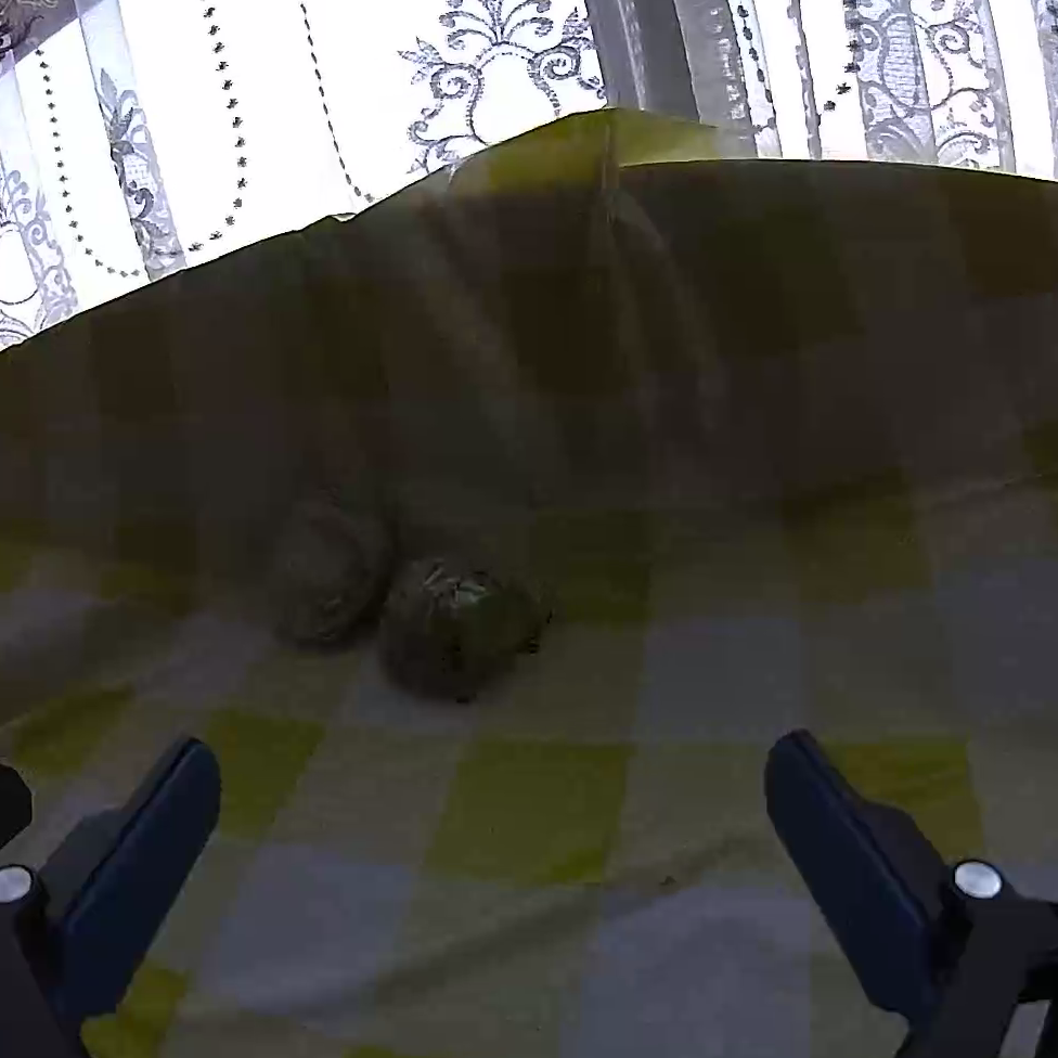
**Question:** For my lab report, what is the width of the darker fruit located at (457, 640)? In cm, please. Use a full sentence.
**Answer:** Width-wise, the darker fruit located at (457, 640) comes in at 5.3 cm.

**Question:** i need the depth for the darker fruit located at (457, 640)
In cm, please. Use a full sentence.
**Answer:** Along the camera's viewing axis, the darker fruit located at (457, 640) is 23.4 cm out.

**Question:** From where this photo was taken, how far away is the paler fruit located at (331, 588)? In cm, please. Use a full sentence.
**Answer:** Along the camera's viewing axis, the paler fruit located at (331, 588) is 27.9 cm out.

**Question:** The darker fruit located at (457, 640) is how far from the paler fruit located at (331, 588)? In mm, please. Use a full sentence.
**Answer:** As the crow flies, the paler fruit located at (331, 588) to the darker fruit located at (457, 640) is 74 mm.

